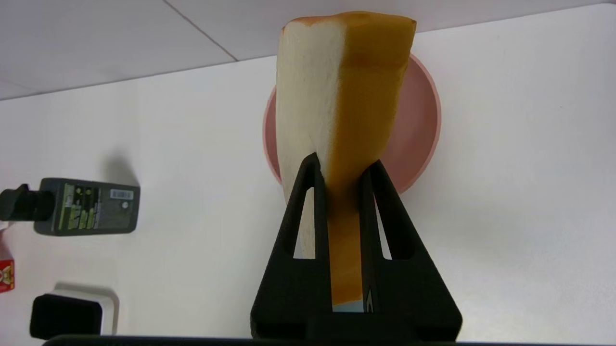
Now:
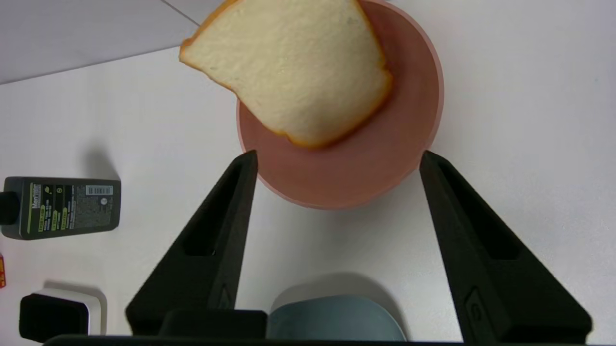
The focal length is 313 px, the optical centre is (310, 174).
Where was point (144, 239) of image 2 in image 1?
[160, 242]
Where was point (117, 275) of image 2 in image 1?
[131, 276]
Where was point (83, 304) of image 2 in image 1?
[98, 304]
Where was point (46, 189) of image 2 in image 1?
[78, 190]
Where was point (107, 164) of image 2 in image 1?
[128, 171]
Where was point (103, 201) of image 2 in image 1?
[124, 204]
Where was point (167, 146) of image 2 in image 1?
[188, 156]
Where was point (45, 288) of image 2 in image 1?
[57, 289]
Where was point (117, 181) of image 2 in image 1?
[137, 187]
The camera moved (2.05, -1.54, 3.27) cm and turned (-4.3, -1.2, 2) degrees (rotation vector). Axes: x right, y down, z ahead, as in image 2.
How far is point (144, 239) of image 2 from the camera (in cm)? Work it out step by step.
In image 1: (160, 242)
Lens distortion: small
Without the rotation = (160, 242) rotated by (4.3, 1.2, -2) degrees = (172, 222)
Parallax in x = 172 − 144 = 28 px
Pixels from centre = 172 − 310 = -138 px
Depth = (focal length × move right − pixels from centre × move ahead) ÷ parallax = (313 × 2.05 − (-138) × 3.27) ÷ 28 = (641.65 − (-451.26)) ÷ 28 = 1092.91 ÷ 28 = 39.0 cm
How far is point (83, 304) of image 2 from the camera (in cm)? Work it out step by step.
In image 1: (98, 304)
Lens distortion: small
Without the rotation = (98, 304) rotated by (4.3, 1.2, -2) degrees = (117, 283)
Parallax in x = 117 − 83 = 34 px
Pixels from centre = 117 − 310 = -193 px
Depth = (focal length × move right − pixels from centre × move ahead) ÷ parallax = (313 × 2.05 − (-193) × 3.27) ÷ 34 = (641.65 − (-631.11)) ÷ 34 = 1272.76 ÷ 34 = 37.4 cm
